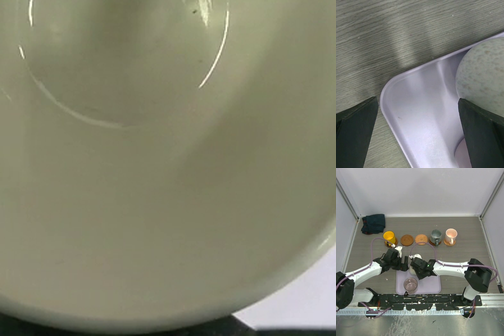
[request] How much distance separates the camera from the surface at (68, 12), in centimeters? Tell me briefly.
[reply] About 13.1 cm from the camera.
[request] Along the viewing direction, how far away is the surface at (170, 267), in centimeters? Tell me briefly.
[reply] About 8.4 cm from the camera.
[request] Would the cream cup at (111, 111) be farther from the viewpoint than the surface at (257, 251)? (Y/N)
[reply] Y
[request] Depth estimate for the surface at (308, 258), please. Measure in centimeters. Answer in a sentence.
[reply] The depth is 7.6 cm.
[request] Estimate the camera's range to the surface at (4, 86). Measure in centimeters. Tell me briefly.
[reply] About 11.3 cm.
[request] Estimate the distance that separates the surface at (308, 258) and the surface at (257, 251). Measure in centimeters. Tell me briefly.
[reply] Close to 0.8 cm.
